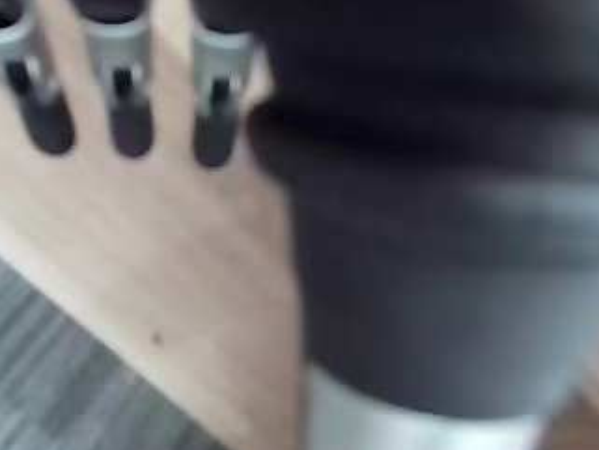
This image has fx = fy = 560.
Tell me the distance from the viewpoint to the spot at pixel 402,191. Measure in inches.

Roughly 2 in.

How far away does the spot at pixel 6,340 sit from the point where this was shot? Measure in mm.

Roughly 545 mm.

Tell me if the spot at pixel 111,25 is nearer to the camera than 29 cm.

Yes.

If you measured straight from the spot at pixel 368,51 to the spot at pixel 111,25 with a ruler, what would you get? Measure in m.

Roughly 0.09 m.

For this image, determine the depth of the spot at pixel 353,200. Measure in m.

Roughly 0.05 m.

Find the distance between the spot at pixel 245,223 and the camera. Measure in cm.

Roughly 71 cm.

